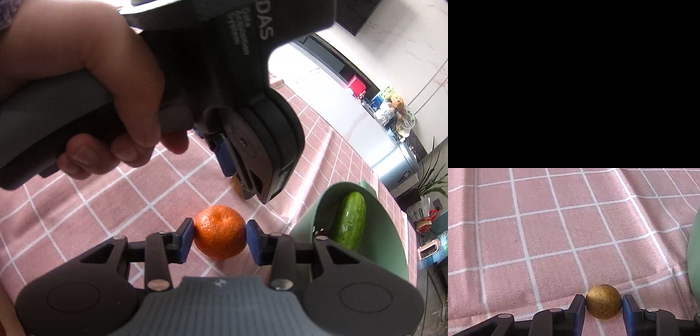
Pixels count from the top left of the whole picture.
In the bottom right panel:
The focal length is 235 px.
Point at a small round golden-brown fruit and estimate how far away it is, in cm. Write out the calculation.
Pixel: (604, 301)
Endpoints: (603, 284), (603, 319)
Apparent span = 319 − 284 = 35 px
Actual span ≈ 2.3 cm
Distance = focal length × actual span / apparent span = 235 × 2.3 / 35 = 15.4 cm
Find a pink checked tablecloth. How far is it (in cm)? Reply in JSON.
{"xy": [529, 198], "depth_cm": 21.0}
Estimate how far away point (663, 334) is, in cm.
8.1
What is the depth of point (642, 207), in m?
0.232
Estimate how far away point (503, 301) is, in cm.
15.4
